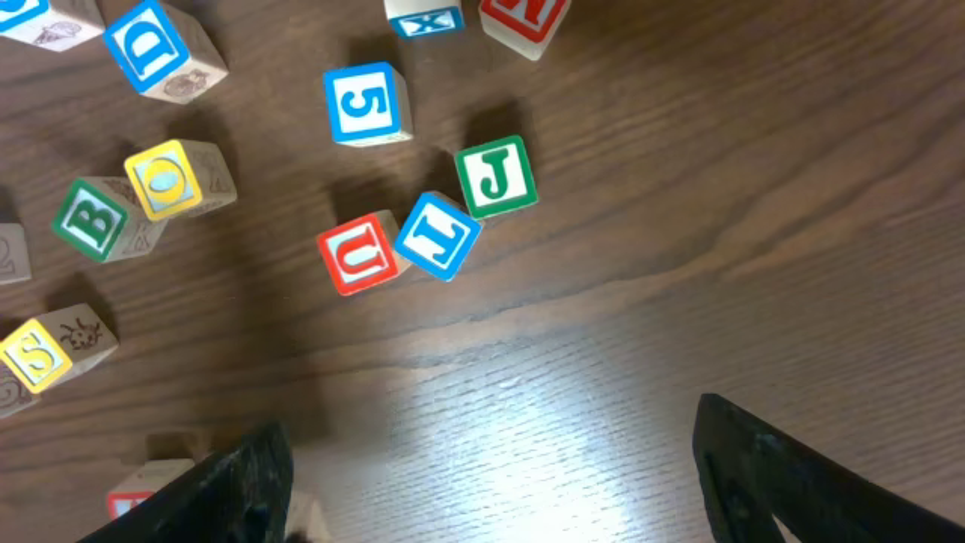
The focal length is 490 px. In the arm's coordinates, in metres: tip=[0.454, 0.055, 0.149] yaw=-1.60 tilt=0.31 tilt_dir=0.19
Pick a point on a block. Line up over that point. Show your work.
Block: at (169, 59)
Spot straight below the gripper: (500, 300)
Gap right in the picture ≈ -0.143 m
Gap up in the picture ≈ 0.110 m
Picture right, in the arm's axes = (cos(yaw), sin(yaw)) = (cos(-1.60), sin(-1.60)) = (-0.029, -1.000)
Picture up, in the arm's axes = (-sin(yaw), cos(yaw)) = (1.000, -0.029)
Move = gap right × picture right + gap up × picture up = -0.143 × (-0.029, -1.000) + 0.110 × (1.000, -0.029) = (0.114, 0.140) m
Goal = tip + move = (0.454, 0.055) + (0.114, 0.140) = (0.568, 0.195) m
Distance to move = √(0.114² + 0.140²) = 0.181 m
Lined up before the move (within 0.02 m)? 0.181 ≥ 0.02, so no
